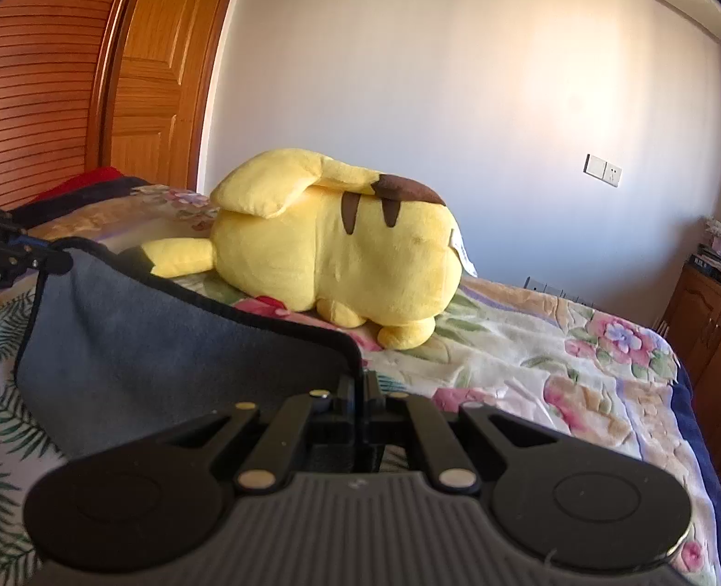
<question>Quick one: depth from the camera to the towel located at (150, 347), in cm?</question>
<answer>Approximately 17.1 cm.</answer>
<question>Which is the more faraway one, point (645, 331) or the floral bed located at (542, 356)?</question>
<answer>Point (645, 331) is more distant.</answer>
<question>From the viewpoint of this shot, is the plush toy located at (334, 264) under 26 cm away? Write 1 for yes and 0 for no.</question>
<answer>0</answer>
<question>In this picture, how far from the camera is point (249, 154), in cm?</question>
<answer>Approximately 158.5 cm.</answer>
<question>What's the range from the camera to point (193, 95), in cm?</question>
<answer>Looks like 138.9 cm.</answer>
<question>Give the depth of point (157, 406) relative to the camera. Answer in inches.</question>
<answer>Roughly 6.3 in.</answer>
